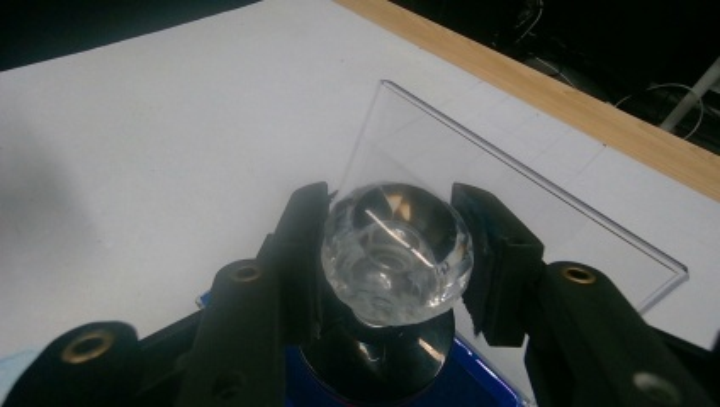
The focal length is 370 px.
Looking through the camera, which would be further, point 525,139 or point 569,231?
point 525,139

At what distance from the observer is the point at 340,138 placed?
11.21 inches

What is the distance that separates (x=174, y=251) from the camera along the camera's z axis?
21.2 cm

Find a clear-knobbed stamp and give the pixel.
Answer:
[394, 243]

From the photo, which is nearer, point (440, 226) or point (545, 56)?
point (440, 226)

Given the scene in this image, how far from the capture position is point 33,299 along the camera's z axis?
0.621ft

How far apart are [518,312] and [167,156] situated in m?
0.256

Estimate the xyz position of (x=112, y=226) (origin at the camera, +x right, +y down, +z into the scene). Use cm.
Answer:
(-14.8, 1.3, 22.1)

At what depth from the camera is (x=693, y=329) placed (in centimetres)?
19.7

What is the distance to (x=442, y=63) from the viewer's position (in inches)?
14.40

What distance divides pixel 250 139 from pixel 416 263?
224 millimetres

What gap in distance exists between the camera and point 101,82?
316mm

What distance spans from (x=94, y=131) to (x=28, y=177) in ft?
0.175

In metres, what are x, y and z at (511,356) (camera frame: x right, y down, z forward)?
(0.077, 0.076, 0.184)

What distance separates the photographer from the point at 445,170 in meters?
0.265

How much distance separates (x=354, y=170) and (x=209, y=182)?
0.323 feet

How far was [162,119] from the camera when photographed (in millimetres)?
288

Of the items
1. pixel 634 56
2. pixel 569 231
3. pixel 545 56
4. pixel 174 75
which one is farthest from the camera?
pixel 545 56
